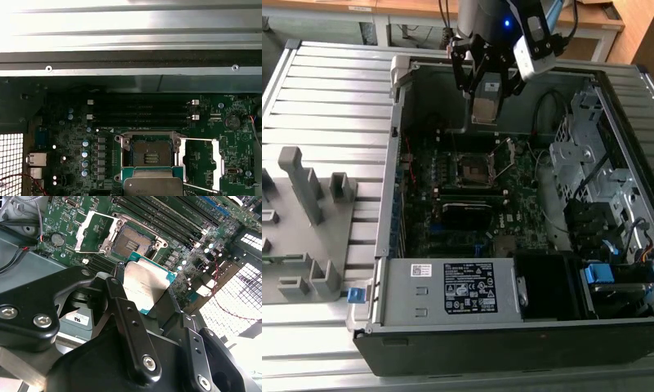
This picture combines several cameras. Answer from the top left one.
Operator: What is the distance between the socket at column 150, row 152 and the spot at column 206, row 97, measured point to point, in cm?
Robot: Somewhere around 11.1 centimetres.
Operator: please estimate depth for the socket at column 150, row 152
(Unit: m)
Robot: 0.290 metres or so.
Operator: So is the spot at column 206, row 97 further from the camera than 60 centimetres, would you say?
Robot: No.
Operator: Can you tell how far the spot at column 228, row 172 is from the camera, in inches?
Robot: It's about 10.6 inches away.
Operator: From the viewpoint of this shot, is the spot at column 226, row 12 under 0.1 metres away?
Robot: No.
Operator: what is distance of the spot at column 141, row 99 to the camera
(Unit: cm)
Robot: Depth: 30.2 centimetres.
